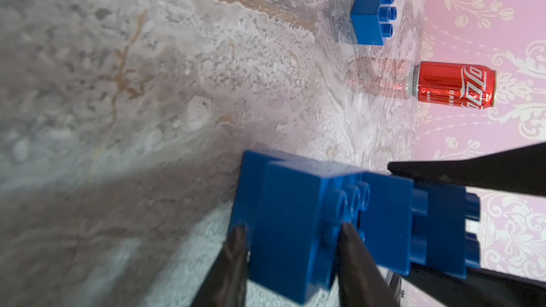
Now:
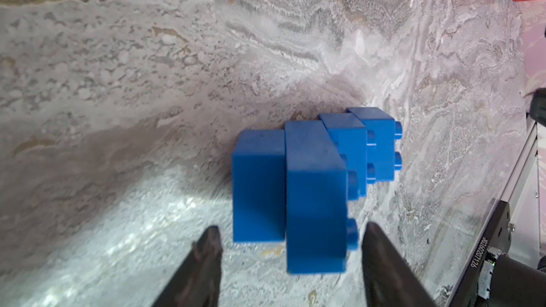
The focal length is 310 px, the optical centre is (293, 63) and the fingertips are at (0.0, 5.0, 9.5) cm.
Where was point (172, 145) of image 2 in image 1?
[279, 148]
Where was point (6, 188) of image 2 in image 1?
[205, 152]
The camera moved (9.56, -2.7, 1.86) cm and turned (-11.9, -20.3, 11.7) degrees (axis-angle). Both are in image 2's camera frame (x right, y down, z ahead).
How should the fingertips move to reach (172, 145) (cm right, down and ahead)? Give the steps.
In image 1: (279, 148)
Lens distortion: small
Without the rotation = (279, 148) rotated by (11.9, 20.3, -11.7) degrees = (402, 74)
Disparity in x = 402 - 172 = 230 px
Pixels from centre = 402 - 293 = 109 px
Depth = (focal length * move right - pixels from centre * move ahead) / disparity = (310 * 9.56 - 109 * 1.86) / 230 = (2963.6 - 202.74) / 230 = 2760.86 / 230 = 12.0 cm
Right of the camera ≈ -4.7 cm
Down from the camera ≈ 3.0 cm
Offset = (right, down, depth) - fingertips = (-4.7, 3.0, 12.0) - (0.0, 5.0, 9.5) = (-4.7, -2.0, 2.5) cm
If I closed now, would that point be between the fingertips? no
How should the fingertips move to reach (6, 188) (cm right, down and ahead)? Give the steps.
In image 1: (205, 152)
Lens distortion: small
Without the rotation = (205, 152) rotated by (11.9, 20.3, -11.7) degrees = (330, 88)
Disparity in x = 330 - 6 = 324 px
Pixels from centre = 330 - 293 = 37 px
Depth = (focal length * move right - pixels from centre * move ahead) / disparity = (310 * 9.56 - 37 * 1.86) / 324 = (2963.6 - 68.82) / 324 = 2894.78 / 324 = 8.9 cm
Right of the camera ≈ -8.3 cm
Down from the camera ≈ 3.4 cm
Offset = (right, down, depth) - fingertips = (-8.3, 3.4, 8.9) - (0.0, 5.0, 9.5) = (-8.3, -1.6, -0.6) cm
If I closed now, would that point be between the fingertips? no
